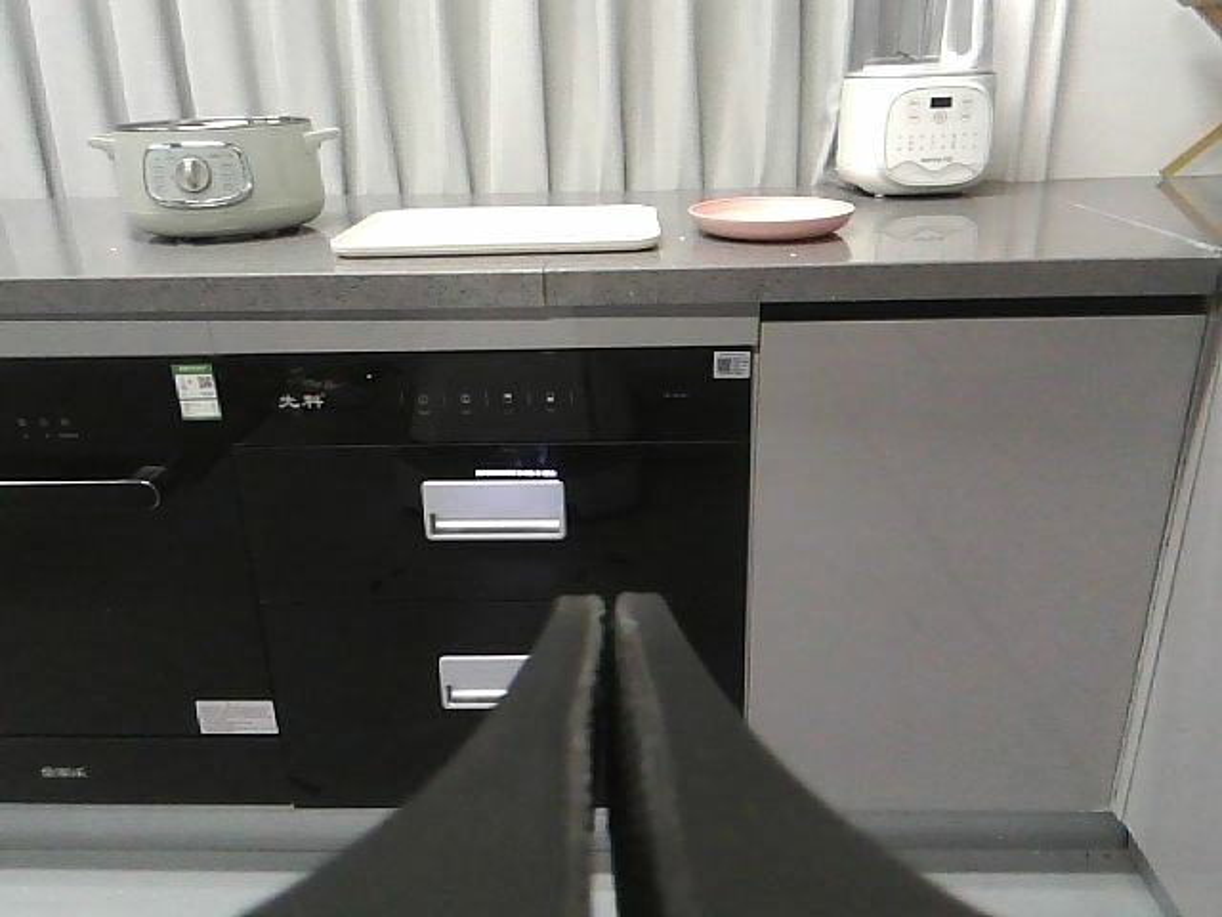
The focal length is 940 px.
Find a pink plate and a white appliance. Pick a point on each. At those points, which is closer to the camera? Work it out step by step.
Pink plate: at (774, 224), depth ≈ 105.2 cm
White appliance: at (913, 134), depth ≈ 132.1 cm
Compare the depths: 105.2 < 132.1
Closer to the camera: pink plate
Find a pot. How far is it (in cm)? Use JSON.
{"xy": [201, 176], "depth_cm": 111.3}
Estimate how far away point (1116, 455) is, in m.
1.037
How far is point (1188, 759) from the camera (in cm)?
104.7
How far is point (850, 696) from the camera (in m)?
1.173
